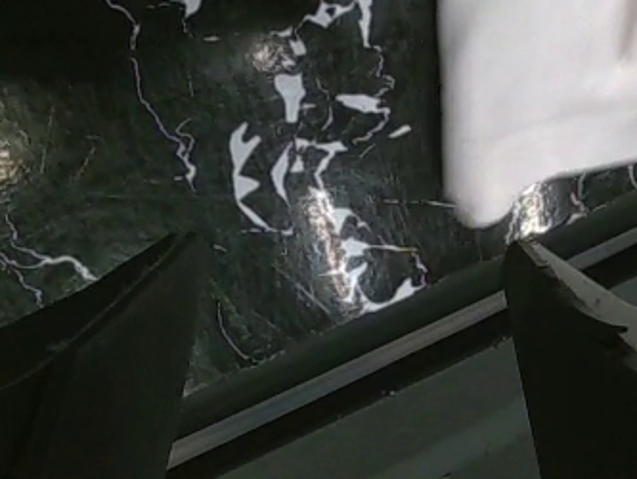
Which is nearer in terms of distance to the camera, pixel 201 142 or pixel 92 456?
pixel 92 456

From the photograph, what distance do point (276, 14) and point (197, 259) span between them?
0.063 meters

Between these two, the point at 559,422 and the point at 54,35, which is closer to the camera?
the point at 559,422

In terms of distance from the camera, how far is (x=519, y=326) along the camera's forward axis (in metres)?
0.141

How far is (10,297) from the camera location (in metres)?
0.197

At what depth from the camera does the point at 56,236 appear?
7.48 inches

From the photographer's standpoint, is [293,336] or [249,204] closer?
[249,204]

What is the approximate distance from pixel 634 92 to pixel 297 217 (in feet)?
0.373

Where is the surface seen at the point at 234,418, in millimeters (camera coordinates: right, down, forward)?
(-27, 58, 255)

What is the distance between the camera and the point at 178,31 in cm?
16.8

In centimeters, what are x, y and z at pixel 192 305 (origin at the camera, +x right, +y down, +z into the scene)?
(-2.4, 1.2, 14.6)

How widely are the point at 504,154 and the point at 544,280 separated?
108 mm

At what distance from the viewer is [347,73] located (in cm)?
18.9

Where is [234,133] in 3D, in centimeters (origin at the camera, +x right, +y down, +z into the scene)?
(-2.1, -2.7, 18.9)

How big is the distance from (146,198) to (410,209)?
0.079m

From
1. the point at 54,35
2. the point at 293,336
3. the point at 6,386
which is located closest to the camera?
the point at 6,386

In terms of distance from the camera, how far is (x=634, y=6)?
20.5 cm

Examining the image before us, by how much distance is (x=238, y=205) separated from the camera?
0.203 meters

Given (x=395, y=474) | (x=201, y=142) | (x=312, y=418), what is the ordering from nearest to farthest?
(x=201, y=142) → (x=312, y=418) → (x=395, y=474)

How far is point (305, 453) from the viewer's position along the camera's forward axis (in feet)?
0.911

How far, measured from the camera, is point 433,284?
0.815ft

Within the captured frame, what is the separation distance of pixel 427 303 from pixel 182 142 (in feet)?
0.355

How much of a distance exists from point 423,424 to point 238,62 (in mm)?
172
